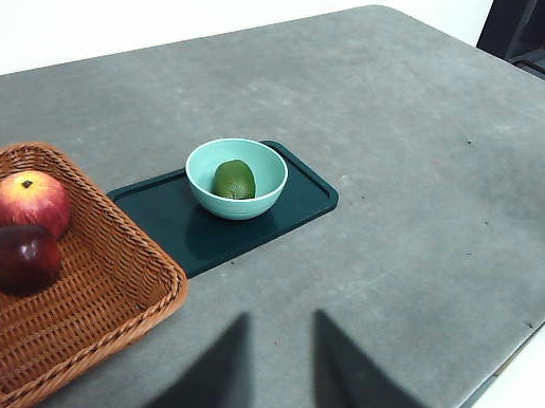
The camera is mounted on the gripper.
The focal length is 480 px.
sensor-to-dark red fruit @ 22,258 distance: 43.0 cm
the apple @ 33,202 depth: 46.4 cm
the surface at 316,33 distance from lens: 104.0 cm
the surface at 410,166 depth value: 71.1 cm
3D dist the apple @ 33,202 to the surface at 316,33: 75.5 cm
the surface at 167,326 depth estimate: 46.4 cm
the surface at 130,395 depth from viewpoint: 41.0 cm
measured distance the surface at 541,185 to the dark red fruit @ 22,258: 68.5 cm
